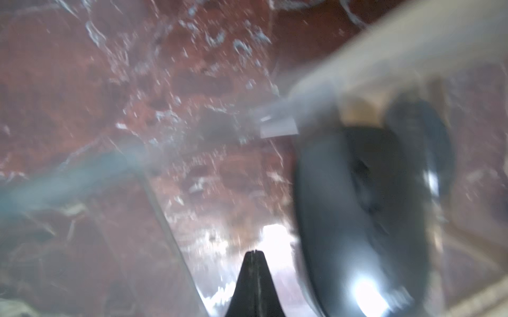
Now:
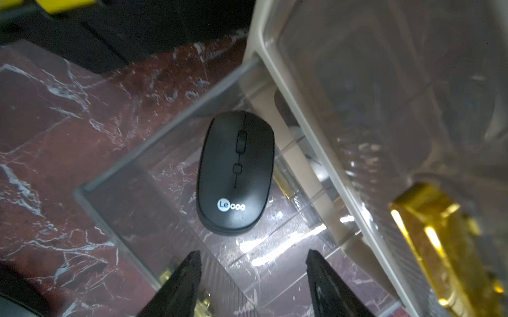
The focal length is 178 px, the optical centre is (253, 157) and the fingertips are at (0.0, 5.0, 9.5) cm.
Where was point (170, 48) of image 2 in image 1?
out of view
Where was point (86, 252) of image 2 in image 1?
[27, 209]
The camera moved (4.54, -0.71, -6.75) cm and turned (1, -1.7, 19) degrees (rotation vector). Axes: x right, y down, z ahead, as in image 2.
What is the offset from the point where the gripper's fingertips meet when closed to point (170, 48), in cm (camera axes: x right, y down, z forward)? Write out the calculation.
Match in image 1: out of view, so can't triangulate
Depth by eye ~ 21.9 cm
Right of the camera ~ -10.3 cm
Down from the camera ~ -12.7 cm
Offset = (right, down, depth) - fingertips = (-10.3, -12.7, 21.9) - (0.0, 5.0, 9.5) = (-10.3, -17.7, 12.4) cm
Would closing now pinch that exact spot? no
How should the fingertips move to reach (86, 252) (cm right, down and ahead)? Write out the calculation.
Match in image 1: (27, 209)
Lens distortion: small, but non-square pixels can throw off triangulation
Depth by eye ~ 22.4 cm
Right of the camera ~ -21.1 cm
Down from the camera ~ 11.2 cm
Offset = (right, down, depth) - fingertips = (-21.1, 11.2, 22.4) - (0.0, 5.0, 9.5) = (-21.1, 6.2, 12.9) cm
Would closing now pinch that exact spot? no
